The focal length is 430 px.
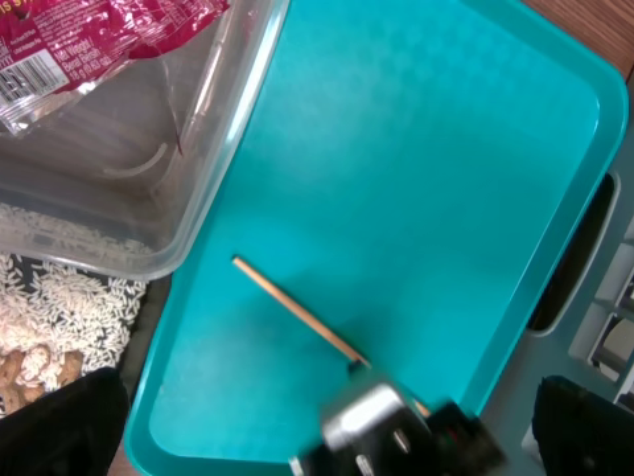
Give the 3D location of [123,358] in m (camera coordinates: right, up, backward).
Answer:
(-0.132, -0.083, -0.296)

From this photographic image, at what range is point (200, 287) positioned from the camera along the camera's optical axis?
29.8 centimetres

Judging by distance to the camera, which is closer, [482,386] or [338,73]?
[338,73]

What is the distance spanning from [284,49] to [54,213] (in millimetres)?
160

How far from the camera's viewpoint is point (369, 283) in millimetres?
336

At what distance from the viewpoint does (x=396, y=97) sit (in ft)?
0.968

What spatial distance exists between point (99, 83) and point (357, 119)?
0.516 ft

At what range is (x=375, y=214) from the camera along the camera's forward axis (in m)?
0.319

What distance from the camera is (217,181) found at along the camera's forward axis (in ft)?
0.599

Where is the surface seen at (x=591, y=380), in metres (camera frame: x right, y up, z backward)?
(0.217, -0.113, -0.329)

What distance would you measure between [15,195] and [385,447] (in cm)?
23.1

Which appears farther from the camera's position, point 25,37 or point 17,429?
point 25,37

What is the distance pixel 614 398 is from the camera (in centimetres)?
31.2

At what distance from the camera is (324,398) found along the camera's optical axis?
0.358 metres

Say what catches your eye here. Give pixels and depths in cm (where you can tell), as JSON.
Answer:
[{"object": "clear rectangular plastic tub", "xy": [213, 172]}, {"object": "flat teal plastic tray", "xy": [436, 159], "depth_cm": 31.9}, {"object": "red crinkled snack wrapper", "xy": [79, 48], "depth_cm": 21.2}, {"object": "thin wooden chopstick", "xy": [297, 311], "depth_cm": 32.3}]

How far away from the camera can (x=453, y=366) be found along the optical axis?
1.280 feet

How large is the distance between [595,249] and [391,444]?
0.856 feet

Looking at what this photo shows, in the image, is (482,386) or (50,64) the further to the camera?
(482,386)
